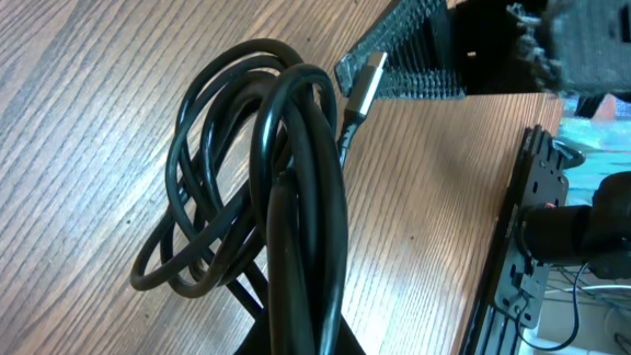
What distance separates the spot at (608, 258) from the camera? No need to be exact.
32 cm.
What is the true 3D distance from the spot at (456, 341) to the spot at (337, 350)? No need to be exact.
39 cm.
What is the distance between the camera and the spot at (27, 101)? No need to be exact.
26 cm.
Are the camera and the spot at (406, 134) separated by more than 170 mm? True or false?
True.
